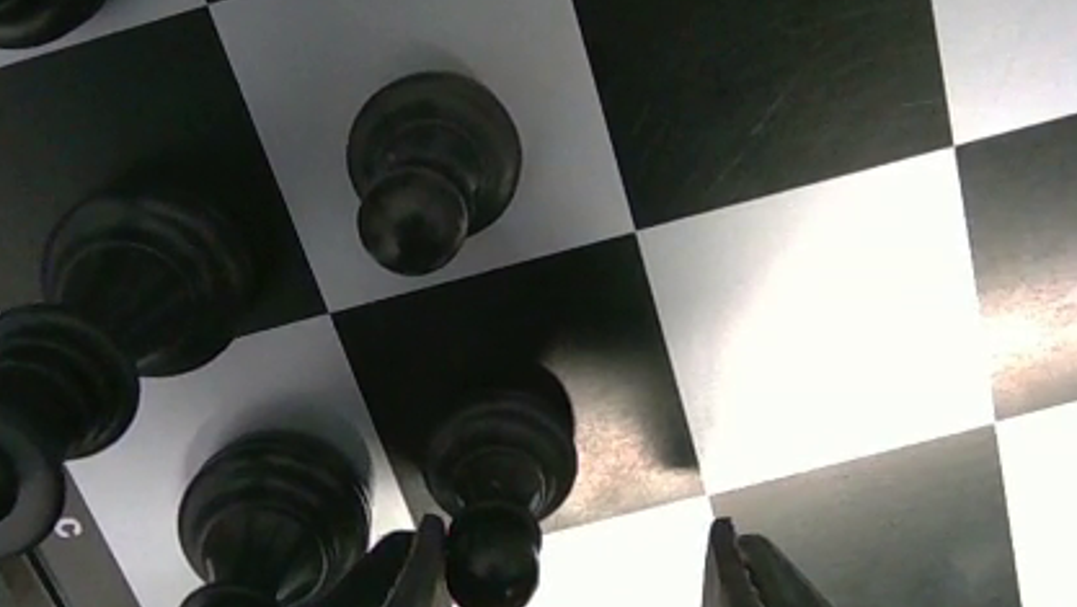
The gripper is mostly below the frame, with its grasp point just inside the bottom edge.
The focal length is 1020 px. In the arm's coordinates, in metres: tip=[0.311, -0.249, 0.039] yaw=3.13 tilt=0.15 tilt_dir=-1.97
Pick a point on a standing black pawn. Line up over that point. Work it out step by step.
Standing black pawn: pixel (497, 473)
Where the gripper would land: (576, 501)
Error right in the image ≈ -0.008 m
Error up in the image ≈ 0.008 m
Image right, in the arm's axes = (cos(yaw), sin(yaw)) = (cos(3.13), sin(3.13)) = (-1.000, 0.012)
Image up, in the arm's axes = (-sin(yaw), cos(yaw)) = (-0.012, -1.000)
Move = error right · image right + error up · image up = -0.008 · (-1.000, 0.012) + 0.008 · (-0.012, -1.000) = (0.008, -0.008) m
Goal = tip + move = (0.311, -0.249) + (0.008, -0.008) = (0.319, -0.257) m
Length of the move = √(0.008² + (-0.008)²) = 0.011 m
Already lined up (within 0.02 m)? 0.011 < 0.02, so yes
